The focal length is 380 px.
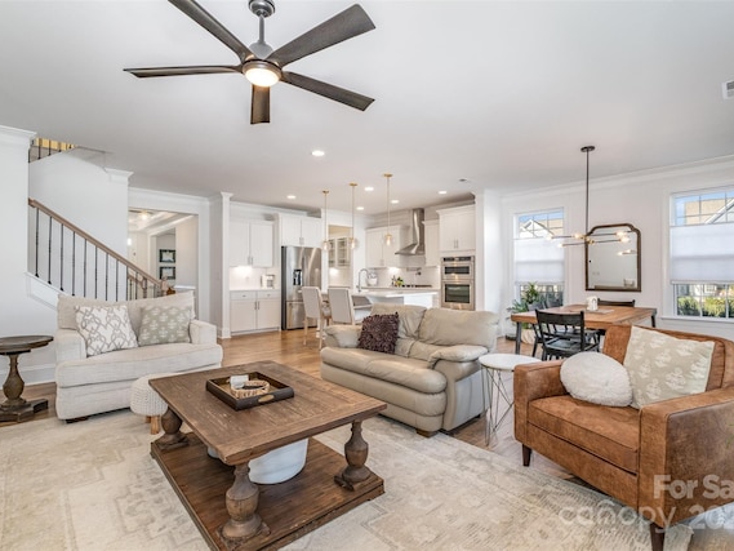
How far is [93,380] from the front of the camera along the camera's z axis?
3017mm

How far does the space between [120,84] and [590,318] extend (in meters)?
4.60

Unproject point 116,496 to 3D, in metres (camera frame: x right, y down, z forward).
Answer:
(-1.31, 1.16, 2.01)

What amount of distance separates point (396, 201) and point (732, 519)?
21.1 ft

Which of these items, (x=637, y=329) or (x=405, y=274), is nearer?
(x=637, y=329)

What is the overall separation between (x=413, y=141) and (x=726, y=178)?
413 cm

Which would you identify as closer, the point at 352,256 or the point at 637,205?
the point at 637,205

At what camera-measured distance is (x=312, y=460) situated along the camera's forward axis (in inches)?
88.4

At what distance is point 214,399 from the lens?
6.82ft

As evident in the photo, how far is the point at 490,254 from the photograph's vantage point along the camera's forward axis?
22.1ft

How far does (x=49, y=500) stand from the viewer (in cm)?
199

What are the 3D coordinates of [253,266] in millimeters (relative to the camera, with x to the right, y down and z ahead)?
(-2321, -186, 7803)

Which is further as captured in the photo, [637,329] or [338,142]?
[338,142]

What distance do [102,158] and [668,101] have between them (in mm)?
6271

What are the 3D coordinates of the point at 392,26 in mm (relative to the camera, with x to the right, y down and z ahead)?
(155, -1469, 2224)

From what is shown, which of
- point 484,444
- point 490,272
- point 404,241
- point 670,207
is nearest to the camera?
point 484,444

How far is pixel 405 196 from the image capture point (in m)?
7.03

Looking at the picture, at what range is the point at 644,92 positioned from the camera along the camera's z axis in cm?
296

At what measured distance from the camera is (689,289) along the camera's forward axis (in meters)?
5.09

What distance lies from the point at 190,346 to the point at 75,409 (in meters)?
0.94

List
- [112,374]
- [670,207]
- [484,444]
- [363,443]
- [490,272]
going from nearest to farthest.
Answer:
1. [363,443]
2. [484,444]
3. [112,374]
4. [670,207]
5. [490,272]

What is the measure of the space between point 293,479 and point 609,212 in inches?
231

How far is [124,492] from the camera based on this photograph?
205 cm
